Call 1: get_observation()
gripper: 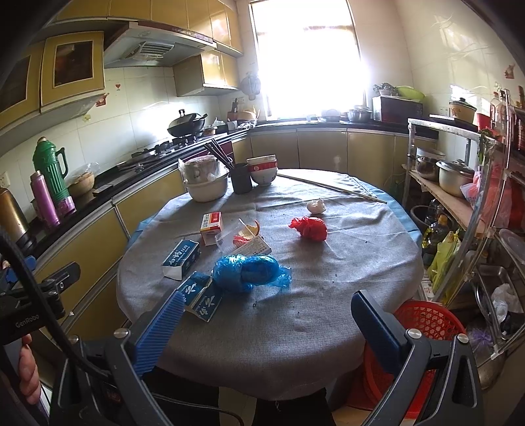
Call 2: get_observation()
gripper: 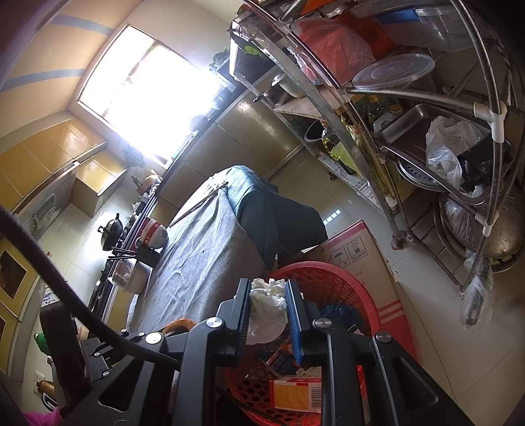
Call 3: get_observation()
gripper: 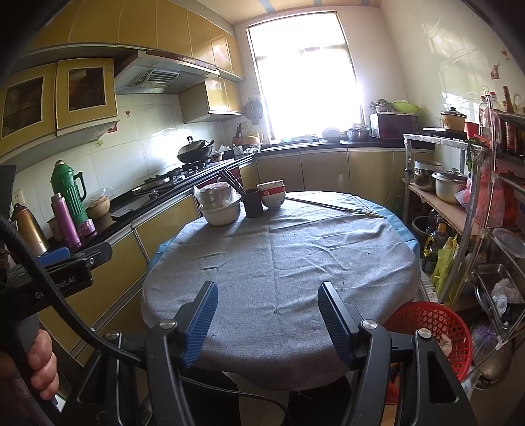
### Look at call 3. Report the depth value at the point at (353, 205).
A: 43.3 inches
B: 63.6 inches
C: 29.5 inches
C

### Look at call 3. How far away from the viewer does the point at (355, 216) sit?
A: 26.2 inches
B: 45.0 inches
A

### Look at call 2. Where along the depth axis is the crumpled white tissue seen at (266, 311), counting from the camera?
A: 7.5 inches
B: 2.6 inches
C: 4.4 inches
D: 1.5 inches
C

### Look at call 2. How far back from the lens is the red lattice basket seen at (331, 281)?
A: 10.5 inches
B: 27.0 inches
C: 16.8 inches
A

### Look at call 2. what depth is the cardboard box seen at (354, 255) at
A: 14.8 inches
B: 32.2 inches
A

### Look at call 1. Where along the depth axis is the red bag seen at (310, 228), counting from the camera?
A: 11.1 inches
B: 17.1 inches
B

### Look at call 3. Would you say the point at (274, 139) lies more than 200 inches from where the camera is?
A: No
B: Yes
A

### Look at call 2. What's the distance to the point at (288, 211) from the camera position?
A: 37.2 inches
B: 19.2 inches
B

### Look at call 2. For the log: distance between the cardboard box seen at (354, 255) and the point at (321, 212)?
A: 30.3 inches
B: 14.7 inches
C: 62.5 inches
A

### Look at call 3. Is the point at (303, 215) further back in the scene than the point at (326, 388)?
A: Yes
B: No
A

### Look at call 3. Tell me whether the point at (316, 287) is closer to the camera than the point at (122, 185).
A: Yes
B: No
A

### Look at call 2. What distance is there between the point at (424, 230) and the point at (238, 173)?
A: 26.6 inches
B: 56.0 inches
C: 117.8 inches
A

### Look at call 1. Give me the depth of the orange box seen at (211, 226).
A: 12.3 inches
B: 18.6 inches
B

